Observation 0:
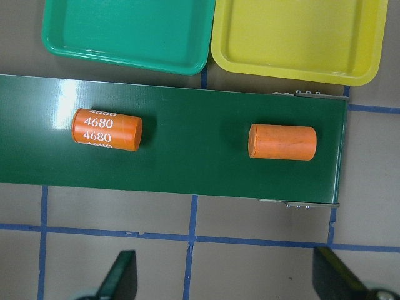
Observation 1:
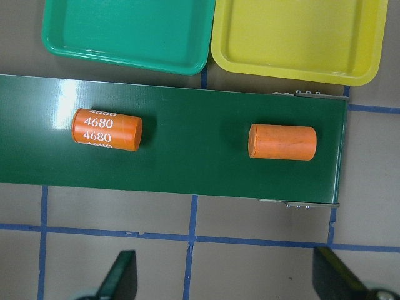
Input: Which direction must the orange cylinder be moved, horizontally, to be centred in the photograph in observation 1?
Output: right
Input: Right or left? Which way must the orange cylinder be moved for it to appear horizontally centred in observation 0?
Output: right
